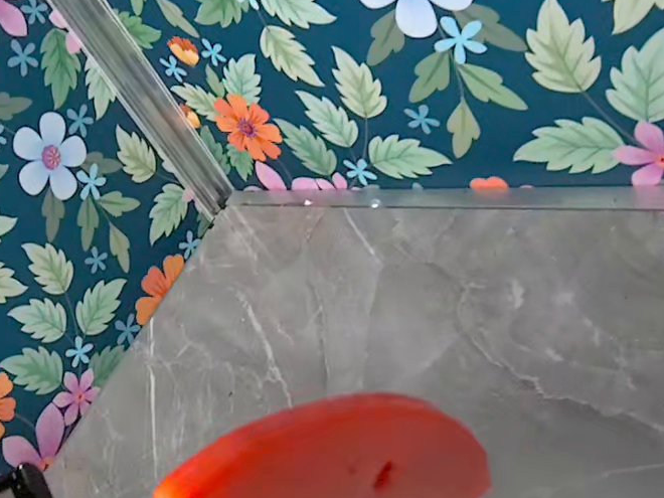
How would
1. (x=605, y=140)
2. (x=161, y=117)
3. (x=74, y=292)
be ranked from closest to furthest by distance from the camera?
1. (x=605, y=140)
2. (x=74, y=292)
3. (x=161, y=117)

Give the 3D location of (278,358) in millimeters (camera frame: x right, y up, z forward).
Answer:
(-48, -90, 596)

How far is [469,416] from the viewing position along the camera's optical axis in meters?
0.485

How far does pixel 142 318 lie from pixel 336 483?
730 mm

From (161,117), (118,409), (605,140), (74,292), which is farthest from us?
(161,117)

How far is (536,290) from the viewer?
532mm

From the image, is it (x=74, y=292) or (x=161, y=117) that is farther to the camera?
(x=161, y=117)

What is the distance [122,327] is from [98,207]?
0.464 ft

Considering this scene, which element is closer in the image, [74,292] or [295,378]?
[295,378]

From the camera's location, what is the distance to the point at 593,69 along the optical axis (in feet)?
1.736

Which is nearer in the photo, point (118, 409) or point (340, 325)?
point (340, 325)

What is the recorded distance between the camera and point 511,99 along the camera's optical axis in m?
0.575

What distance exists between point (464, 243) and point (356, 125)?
0.152 m

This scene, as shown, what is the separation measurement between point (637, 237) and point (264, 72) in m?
0.338

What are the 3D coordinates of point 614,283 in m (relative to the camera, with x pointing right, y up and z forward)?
(0.174, -0.024, 0.510)

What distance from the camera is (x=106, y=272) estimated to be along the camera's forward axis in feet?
2.520

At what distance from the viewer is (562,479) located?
43.2 cm

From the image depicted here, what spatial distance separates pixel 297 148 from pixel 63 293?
11.75 inches

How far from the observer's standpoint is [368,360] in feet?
1.816

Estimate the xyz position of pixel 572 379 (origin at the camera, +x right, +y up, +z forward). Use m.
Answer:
(0.141, -0.078, 0.472)

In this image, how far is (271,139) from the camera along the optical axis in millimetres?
747

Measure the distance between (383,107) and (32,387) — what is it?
456 millimetres

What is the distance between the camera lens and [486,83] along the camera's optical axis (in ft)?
1.889
